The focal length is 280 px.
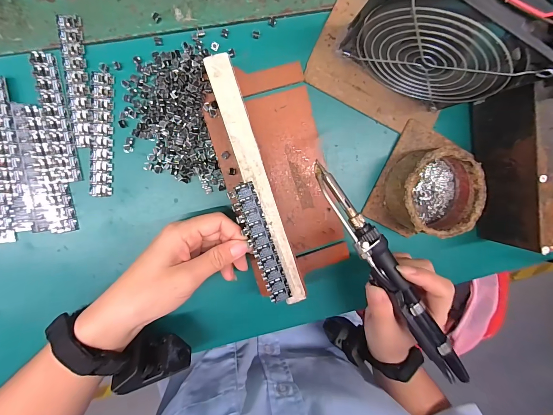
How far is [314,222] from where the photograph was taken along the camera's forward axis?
28.2 centimetres

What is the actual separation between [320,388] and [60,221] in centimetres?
28.6

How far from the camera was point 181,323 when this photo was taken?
0.921ft

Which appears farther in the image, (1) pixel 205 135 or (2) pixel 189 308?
(2) pixel 189 308

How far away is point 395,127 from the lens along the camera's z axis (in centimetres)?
28.7

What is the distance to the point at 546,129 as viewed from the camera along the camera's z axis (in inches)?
9.20

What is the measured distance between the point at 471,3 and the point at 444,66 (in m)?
0.056

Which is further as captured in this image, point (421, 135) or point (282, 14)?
point (421, 135)

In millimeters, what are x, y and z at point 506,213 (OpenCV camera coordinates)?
(224, 6, 272)

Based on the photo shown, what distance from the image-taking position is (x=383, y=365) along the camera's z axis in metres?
0.294

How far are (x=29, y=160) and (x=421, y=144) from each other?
0.366 m

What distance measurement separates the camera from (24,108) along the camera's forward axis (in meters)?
0.235

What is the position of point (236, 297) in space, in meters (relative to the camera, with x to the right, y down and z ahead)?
(-0.044, 0.099, 0.305)

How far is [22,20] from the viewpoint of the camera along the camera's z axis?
234 mm

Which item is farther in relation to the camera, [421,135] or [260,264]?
[421,135]

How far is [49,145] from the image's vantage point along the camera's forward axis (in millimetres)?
244

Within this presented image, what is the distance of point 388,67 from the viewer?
24.5 centimetres

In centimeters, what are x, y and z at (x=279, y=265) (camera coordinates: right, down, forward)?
(0.3, 5.1, 24.7)

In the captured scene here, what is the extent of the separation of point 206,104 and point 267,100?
0.056m

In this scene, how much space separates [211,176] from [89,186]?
111mm

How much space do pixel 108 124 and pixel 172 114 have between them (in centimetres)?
6.0
